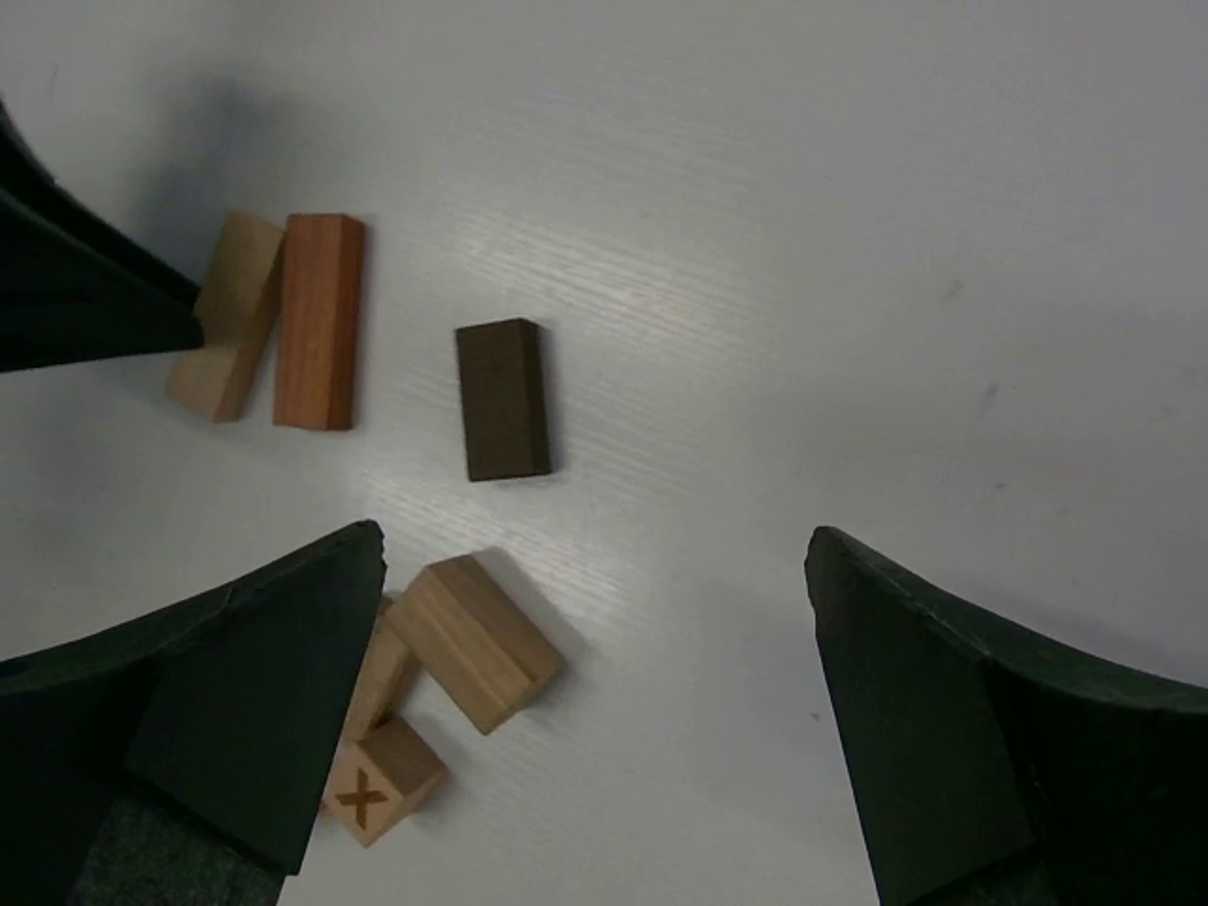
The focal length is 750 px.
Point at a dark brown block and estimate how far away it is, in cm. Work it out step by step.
Position in the image: (504, 423)
Edges: (495, 323), (510, 477)
Size in pixels = √((510 - 495)² + (477 - 323)²) = 155 px
Physical size ≈ 5.8 cm
Depth = focal length × physical size / size in pixels = 750 × 5.8 / 155 = 28.1 cm
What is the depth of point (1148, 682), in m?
0.074
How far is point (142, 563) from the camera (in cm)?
35.6
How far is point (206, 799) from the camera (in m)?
0.089
